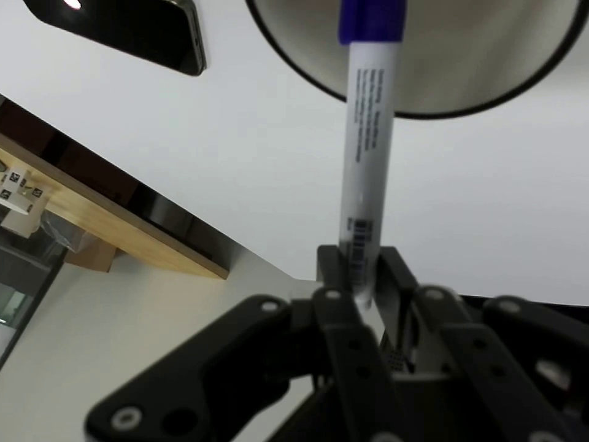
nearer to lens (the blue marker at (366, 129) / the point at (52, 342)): the blue marker at (366, 129)
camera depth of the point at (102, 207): 121.3 centimetres
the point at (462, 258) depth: 48.1 centimetres
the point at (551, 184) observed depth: 31.3 centimetres
